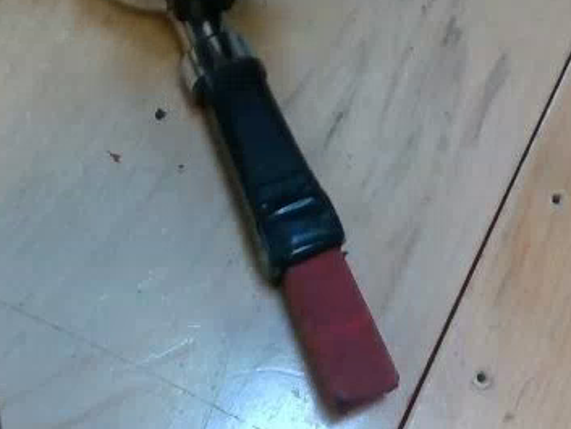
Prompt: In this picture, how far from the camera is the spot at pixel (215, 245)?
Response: It's about 13 inches away.

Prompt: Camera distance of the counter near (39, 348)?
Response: 12 inches.

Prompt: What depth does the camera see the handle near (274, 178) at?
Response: Around 12 inches.

